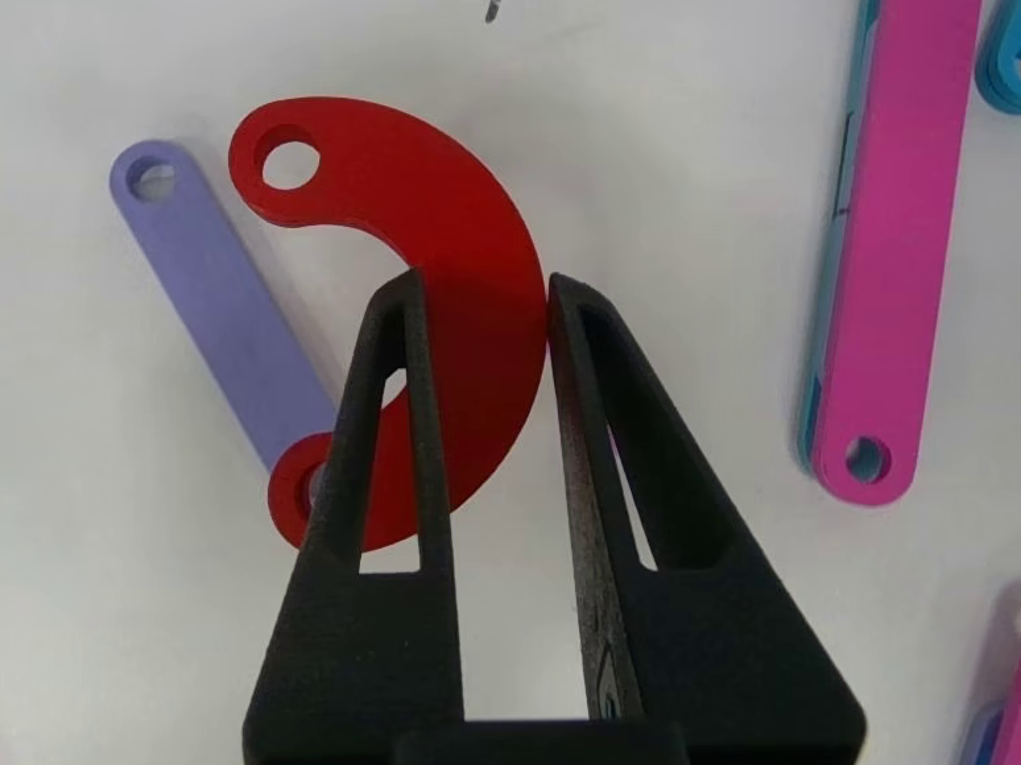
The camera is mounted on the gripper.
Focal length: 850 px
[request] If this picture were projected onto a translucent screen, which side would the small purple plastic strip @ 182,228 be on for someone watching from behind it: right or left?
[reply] right
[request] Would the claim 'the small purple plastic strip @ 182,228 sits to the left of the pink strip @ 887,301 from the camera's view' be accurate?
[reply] yes
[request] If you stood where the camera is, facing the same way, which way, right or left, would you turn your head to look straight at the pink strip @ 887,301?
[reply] right
